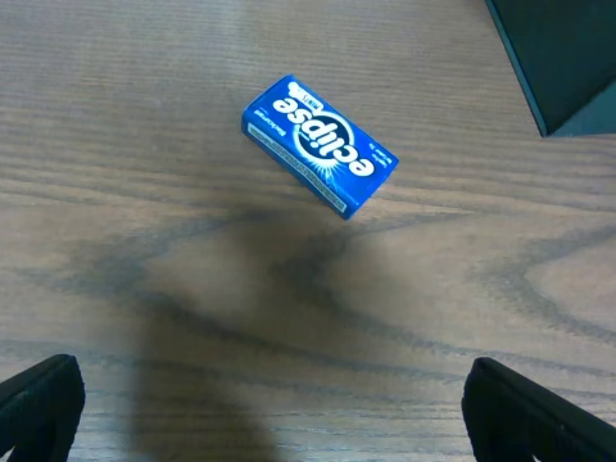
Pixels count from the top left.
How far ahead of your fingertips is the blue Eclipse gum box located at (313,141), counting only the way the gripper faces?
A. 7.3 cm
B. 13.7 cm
B.
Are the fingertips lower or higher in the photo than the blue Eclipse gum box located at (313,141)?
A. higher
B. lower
B.
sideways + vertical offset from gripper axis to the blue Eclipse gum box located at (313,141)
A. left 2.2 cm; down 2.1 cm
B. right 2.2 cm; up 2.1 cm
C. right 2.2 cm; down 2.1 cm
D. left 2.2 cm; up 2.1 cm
B.
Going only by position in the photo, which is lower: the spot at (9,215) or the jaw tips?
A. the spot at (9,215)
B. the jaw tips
B.
